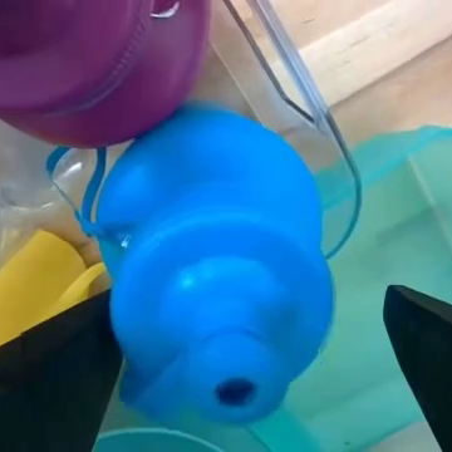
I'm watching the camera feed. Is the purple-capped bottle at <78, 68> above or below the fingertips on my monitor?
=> The purple-capped bottle at <78, 68> appears above the fingertips in the photo.
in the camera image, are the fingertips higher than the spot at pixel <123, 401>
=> Yes.
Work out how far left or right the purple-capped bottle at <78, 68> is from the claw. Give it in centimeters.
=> To be in line with the purple-capped bottle at <78, 68>, the fingertips should slide 3.5 centimeters left.
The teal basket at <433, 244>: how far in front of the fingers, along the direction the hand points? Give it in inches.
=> The teal basket at <433, 244> lies ahead of the gripper tips, along the gripper axis, by 6.8 inches.
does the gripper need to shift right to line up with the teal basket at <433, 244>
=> yes
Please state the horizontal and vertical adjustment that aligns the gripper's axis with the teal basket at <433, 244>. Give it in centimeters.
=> To line the gripper up with the teal basket at <433, 244> in its own frame, it should move 13.9 centimeters right and 5.3 centimeters down.
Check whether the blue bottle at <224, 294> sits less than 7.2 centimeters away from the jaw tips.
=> yes
